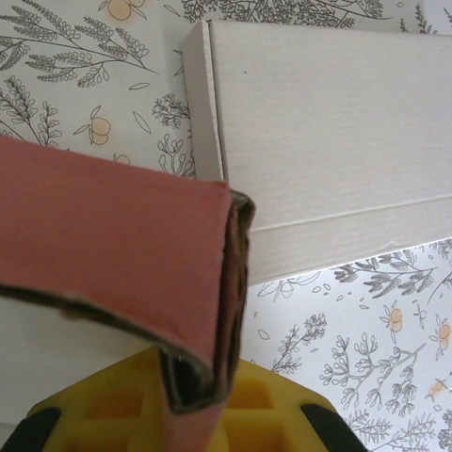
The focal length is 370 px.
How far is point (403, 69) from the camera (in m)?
0.21
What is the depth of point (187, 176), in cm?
20.2
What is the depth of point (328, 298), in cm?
24.3
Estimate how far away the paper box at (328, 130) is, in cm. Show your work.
Actual span ≈ 12.7 cm
Opposite edges: (327, 28), (330, 265)
Apparent span = sqrt((330 - 327)^2 + (265 - 28)^2) = 237 px
Depth = focal length * actual span / apparent span = 370 * 12.7 / 237 = 19.8 cm
